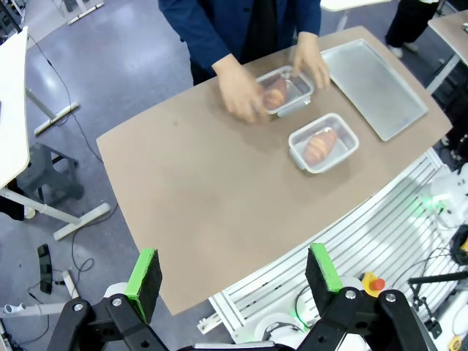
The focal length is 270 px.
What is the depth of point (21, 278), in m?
1.458
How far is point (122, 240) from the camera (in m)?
1.559
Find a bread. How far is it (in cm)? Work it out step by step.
Pixel: (319, 146)
Edges: (310, 137), (329, 153)
Apparent span = √((329 - 310)² + (153 - 137)²) = 25 px
Actual span ≈ 6.9 cm
Distance from the camera = focal length · actual span / apparent span = 270 · 6.9 / 25 = 74.5 cm
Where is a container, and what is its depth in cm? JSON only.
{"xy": [346, 144], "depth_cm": 73.9}
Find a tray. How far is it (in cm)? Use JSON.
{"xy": [371, 83], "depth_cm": 84.6}
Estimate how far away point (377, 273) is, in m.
0.759
